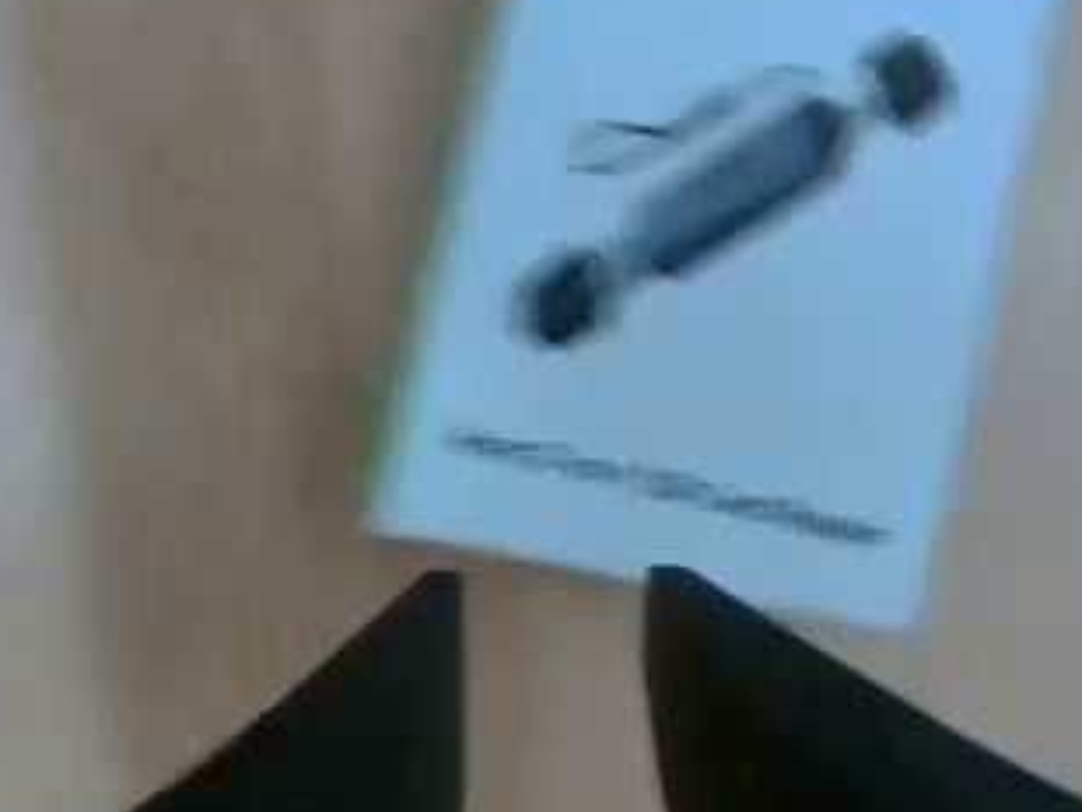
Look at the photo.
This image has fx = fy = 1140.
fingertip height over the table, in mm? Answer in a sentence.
I'd estimate 74 mm.
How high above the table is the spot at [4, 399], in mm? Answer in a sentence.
It's 0 mm up.
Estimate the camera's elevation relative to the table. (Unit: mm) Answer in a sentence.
The camera is at 181 mm.
